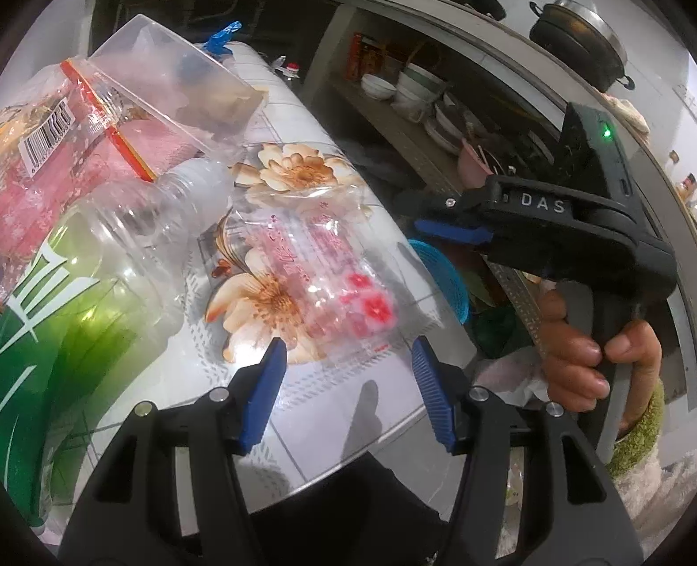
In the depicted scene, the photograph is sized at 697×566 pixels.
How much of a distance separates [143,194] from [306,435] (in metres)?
0.138

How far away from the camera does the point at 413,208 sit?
159 millimetres

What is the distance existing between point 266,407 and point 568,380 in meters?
0.153

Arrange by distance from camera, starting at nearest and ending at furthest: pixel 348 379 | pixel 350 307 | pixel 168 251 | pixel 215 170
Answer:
pixel 168 251 → pixel 215 170 → pixel 348 379 → pixel 350 307

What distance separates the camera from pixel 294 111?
284 mm

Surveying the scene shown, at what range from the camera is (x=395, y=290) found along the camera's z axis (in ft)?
0.640

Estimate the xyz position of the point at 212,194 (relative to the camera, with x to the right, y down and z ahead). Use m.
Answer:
(-0.070, -0.045, 0.123)

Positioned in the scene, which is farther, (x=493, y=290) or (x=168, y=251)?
(x=493, y=290)

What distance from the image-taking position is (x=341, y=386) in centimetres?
14.5

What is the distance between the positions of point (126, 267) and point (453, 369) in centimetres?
12.9

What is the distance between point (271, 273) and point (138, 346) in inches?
3.62

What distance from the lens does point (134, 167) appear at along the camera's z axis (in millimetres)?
108

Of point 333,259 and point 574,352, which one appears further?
point 333,259

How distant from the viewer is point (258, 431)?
7.5cm

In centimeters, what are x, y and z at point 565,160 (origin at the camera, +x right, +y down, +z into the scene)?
(15.5, -8.6, 13.3)

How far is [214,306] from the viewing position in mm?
138

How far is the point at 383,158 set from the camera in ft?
3.713

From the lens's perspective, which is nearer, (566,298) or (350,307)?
(566,298)

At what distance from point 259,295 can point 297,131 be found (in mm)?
203

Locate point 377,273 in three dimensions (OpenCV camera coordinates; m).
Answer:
(0.021, -0.007, 0.196)

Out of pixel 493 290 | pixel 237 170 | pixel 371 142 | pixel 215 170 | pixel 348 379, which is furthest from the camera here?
pixel 371 142

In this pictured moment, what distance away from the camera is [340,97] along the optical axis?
94.0cm

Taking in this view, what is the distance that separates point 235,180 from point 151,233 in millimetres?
120
